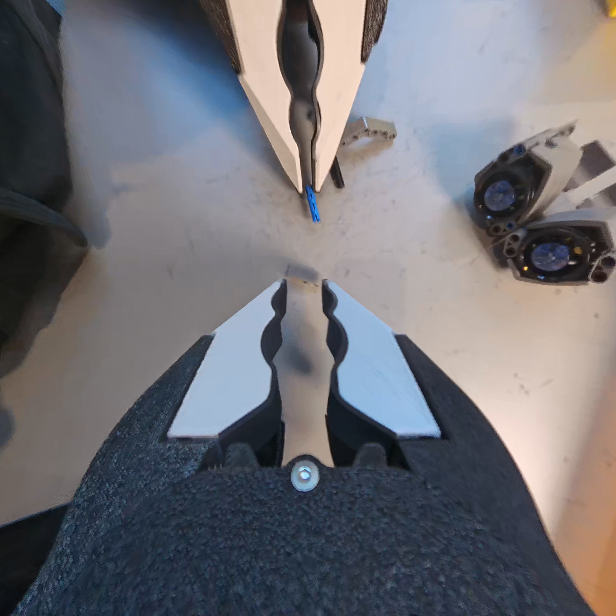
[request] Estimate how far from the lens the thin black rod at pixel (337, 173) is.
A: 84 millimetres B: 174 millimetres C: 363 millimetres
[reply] B
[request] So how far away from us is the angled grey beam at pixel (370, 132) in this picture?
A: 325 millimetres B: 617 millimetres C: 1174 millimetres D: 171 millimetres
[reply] D
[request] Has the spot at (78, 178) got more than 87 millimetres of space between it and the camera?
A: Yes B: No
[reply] A
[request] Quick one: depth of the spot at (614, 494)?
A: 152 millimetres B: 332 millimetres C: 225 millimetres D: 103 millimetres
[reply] A
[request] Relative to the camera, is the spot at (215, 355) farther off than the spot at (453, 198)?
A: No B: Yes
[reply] A
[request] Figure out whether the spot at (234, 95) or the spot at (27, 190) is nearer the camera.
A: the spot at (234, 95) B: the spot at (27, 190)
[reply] B
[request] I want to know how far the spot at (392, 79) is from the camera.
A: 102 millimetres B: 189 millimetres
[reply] B
